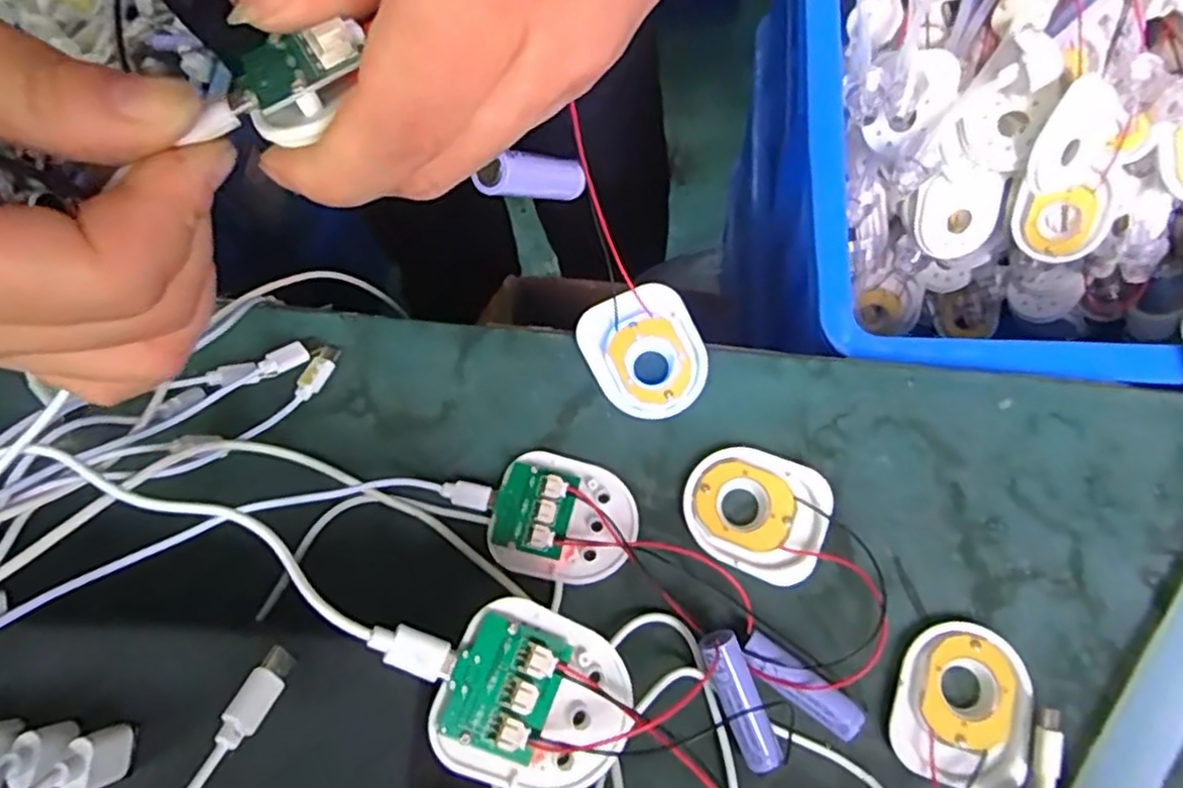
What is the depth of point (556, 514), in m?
0.28
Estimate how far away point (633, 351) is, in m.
0.30
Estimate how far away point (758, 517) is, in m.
0.29
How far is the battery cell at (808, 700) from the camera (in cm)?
26.9
